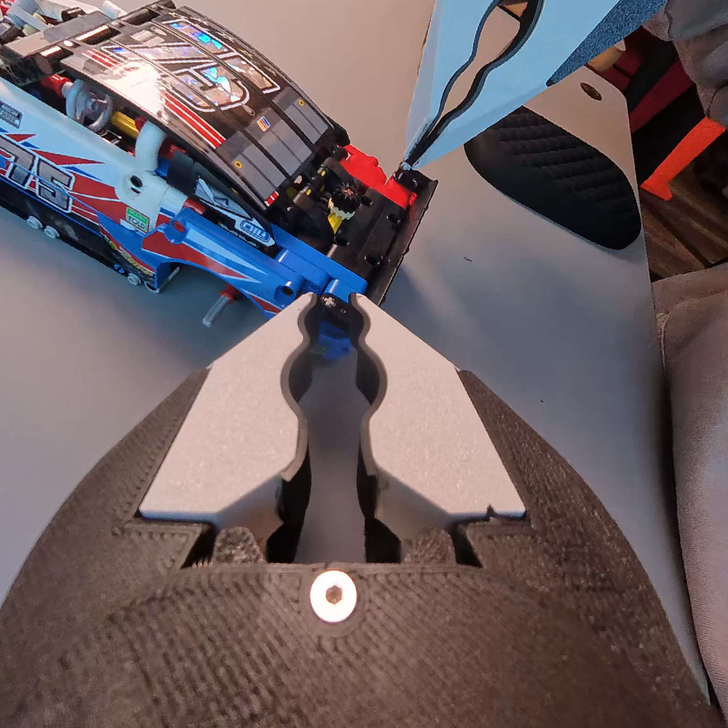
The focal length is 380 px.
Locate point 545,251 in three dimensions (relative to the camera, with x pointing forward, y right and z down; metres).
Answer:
(0.315, 0.145, -0.093)

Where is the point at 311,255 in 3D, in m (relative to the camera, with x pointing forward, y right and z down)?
(0.154, -0.022, -0.046)

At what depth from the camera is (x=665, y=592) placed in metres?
0.225

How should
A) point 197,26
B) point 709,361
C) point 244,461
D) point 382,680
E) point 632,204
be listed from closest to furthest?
point 382,680 → point 244,461 → point 197,26 → point 709,361 → point 632,204

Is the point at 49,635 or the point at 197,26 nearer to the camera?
the point at 49,635

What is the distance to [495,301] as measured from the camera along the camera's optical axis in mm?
265

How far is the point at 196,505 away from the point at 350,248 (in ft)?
0.418

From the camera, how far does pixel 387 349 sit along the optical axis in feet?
0.341

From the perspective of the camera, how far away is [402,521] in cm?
7.3

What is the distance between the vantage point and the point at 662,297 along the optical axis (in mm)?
355

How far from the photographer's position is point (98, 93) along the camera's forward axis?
12.8 centimetres

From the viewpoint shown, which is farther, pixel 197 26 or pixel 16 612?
pixel 197 26

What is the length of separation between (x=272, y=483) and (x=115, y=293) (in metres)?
0.143

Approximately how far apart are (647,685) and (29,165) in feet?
0.719

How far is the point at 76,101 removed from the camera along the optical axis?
0.125m

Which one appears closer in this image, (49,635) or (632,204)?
(49,635)

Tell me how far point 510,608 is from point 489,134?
35.8 cm

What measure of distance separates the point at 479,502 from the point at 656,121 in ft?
4.317

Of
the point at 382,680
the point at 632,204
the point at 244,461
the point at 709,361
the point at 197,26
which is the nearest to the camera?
the point at 382,680

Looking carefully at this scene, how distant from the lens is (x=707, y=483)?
0.231 m

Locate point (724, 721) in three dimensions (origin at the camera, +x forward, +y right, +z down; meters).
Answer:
(0.201, 0.161, 0.160)

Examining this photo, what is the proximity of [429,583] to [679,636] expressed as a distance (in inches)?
9.53

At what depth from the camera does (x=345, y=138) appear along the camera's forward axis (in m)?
0.183
